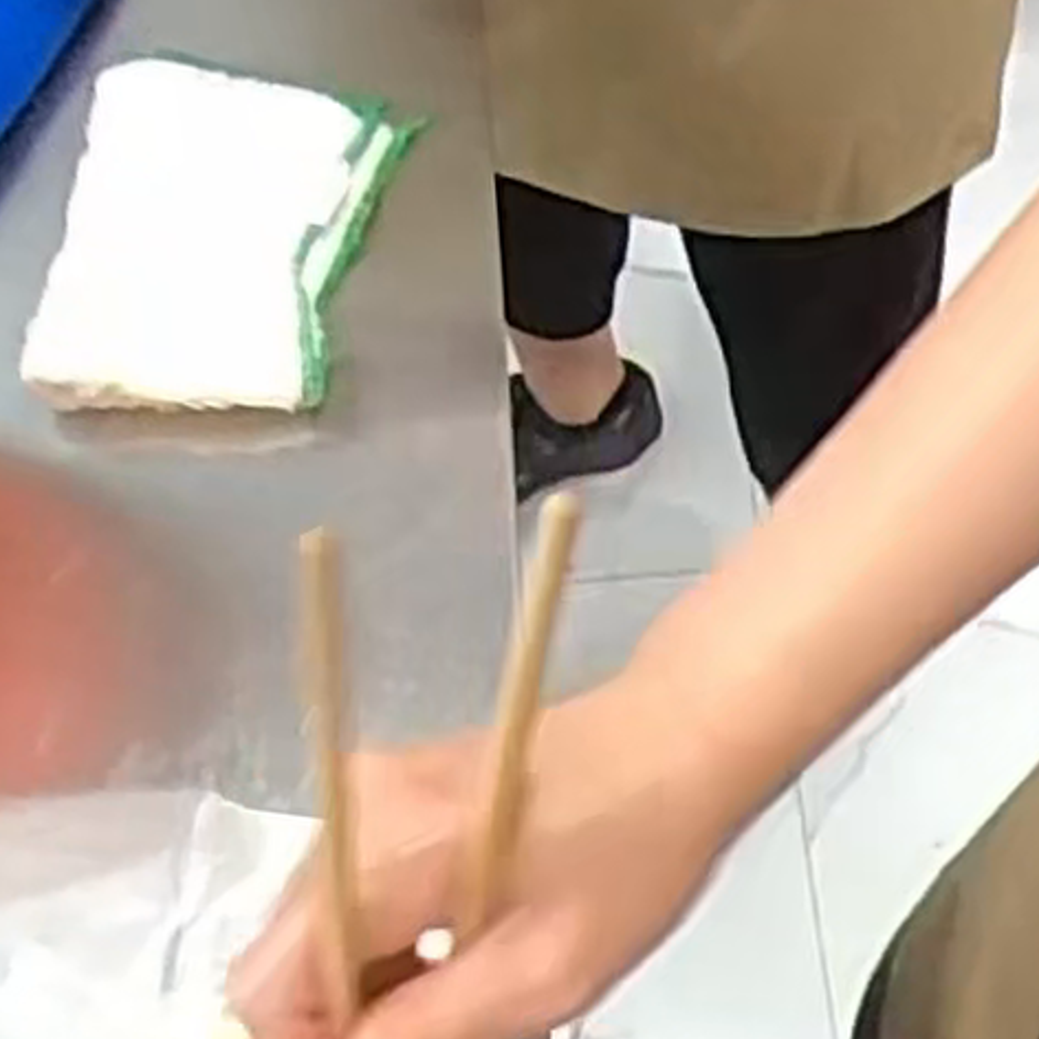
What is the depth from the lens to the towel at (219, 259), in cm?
62.5
